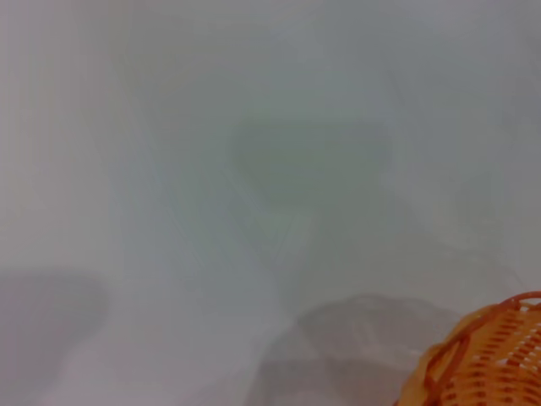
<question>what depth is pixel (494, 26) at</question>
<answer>467 millimeters.</answer>
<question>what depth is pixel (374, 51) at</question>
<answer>391 millimeters.</answer>
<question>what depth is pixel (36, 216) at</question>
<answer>247 millimeters.</answer>
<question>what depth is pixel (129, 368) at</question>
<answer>236 millimeters.</answer>
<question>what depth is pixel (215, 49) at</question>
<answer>332 millimeters.</answer>
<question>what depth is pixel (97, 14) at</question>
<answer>307 millimeters.</answer>
